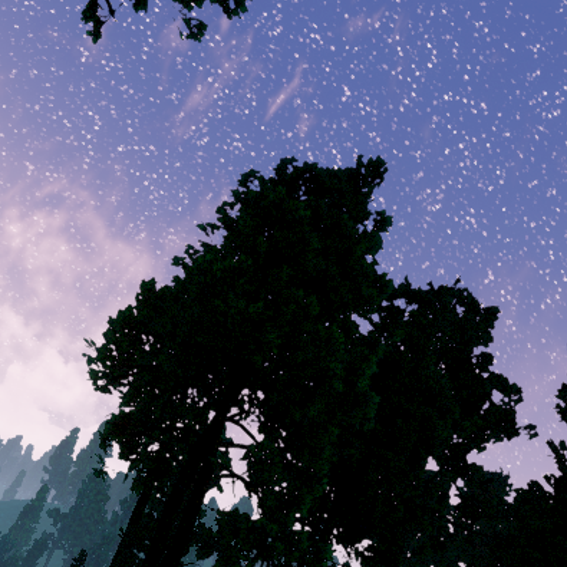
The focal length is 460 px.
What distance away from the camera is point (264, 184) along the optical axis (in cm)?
1748

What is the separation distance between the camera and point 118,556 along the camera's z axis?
74.6ft

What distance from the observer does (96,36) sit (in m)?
28.6

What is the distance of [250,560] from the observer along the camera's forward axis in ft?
32.2

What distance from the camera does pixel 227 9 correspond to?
2515 cm

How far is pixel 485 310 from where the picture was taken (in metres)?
46.5

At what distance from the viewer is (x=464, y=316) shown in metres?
45.2

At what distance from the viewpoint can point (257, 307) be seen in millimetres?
11872

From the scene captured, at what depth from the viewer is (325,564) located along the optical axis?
10.8m
